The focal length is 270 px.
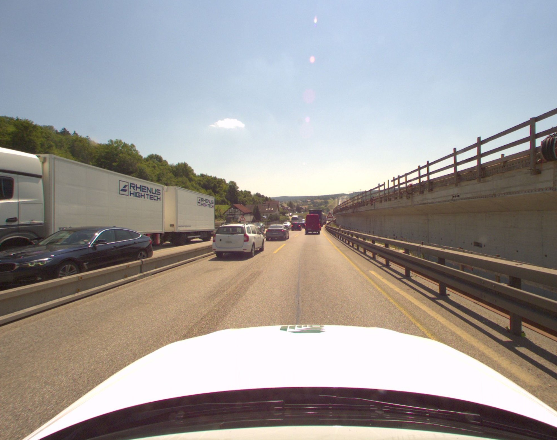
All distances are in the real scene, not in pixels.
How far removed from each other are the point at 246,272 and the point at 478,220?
1094 cm

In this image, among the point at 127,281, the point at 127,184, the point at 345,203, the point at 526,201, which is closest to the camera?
the point at 127,281

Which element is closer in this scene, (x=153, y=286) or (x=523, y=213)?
(x=153, y=286)

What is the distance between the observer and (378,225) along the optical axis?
29466 millimetres

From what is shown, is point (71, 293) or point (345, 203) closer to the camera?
point (71, 293)

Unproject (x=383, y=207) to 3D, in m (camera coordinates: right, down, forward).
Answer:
(9.48, -1.07, 23.87)

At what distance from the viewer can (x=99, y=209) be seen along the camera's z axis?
40.2ft

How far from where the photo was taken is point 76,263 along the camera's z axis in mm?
7486

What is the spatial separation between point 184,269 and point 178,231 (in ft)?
35.9

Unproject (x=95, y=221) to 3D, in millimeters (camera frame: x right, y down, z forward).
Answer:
(-7655, 58, 12068)

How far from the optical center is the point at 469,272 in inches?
154

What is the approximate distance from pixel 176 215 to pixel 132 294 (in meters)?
14.2

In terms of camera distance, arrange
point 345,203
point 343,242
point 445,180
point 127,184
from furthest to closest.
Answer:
1. point 345,203
2. point 343,242
3. point 127,184
4. point 445,180

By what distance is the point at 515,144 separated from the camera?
325 inches

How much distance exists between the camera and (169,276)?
8.32 metres

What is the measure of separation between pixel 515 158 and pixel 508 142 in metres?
0.55

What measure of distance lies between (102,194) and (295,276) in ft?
32.1

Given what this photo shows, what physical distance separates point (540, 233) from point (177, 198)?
19583 millimetres

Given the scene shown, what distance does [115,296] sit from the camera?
610cm

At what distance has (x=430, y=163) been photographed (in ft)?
46.5

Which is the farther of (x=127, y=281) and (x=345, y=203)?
(x=345, y=203)

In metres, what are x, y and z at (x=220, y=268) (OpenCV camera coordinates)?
(-1.94, 1.63, 9.40)

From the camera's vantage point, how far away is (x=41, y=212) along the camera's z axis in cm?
980
